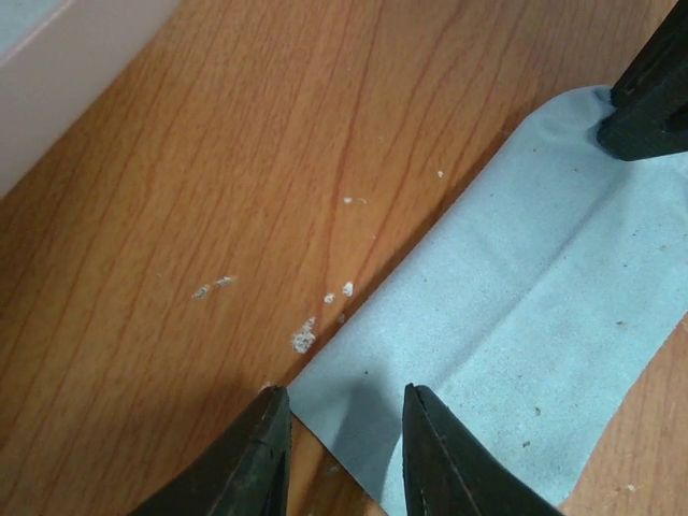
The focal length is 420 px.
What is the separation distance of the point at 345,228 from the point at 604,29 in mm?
119

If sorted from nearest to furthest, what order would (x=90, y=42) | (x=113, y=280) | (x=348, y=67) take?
(x=90, y=42) < (x=113, y=280) < (x=348, y=67)

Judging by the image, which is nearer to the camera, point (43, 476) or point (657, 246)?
point (43, 476)

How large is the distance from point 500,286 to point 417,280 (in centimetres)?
2.4

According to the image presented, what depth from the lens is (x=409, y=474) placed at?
0.09 m

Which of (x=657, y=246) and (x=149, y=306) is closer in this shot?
(x=149, y=306)

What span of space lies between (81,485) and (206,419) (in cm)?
2.9

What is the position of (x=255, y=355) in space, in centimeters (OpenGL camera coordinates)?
(-2.1, -2.3, -10.2)

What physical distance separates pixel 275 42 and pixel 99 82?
61mm

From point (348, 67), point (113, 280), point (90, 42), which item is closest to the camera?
point (90, 42)

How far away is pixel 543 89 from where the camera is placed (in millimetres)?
134

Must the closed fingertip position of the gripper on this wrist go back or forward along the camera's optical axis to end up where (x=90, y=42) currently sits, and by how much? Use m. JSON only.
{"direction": "back", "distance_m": 0.023}

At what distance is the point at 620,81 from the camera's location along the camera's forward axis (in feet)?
0.40

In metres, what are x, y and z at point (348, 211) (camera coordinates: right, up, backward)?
(0.002, 0.013, -0.114)

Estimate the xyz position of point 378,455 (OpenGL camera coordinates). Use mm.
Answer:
(9, -47, -100)

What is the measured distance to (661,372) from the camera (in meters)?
0.12

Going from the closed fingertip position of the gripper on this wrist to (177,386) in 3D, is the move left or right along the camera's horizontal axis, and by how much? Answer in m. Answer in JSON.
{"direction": "left", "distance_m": 0.039}

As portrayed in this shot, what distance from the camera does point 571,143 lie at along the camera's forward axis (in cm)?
13.0

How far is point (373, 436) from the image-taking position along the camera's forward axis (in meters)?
0.10

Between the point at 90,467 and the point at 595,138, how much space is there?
0.540 feet

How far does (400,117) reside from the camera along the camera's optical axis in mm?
123

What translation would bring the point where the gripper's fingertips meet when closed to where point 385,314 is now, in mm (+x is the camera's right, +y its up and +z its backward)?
(10, 21, -13)

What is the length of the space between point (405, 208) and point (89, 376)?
8.9cm

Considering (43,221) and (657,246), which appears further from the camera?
(657,246)

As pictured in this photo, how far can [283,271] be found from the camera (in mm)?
108

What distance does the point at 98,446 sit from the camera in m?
0.09

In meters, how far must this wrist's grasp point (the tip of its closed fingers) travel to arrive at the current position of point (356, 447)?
0.01
